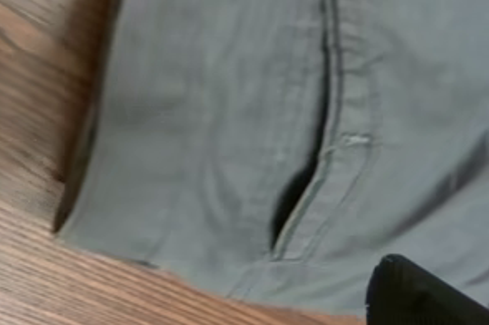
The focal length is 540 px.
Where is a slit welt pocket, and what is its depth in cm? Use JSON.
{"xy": [320, 188], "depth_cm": 28.5}
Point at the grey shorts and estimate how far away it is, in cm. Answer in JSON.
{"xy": [400, 83], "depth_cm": 29.5}
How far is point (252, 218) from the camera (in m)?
0.284
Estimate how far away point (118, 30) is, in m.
0.245
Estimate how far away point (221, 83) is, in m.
0.267
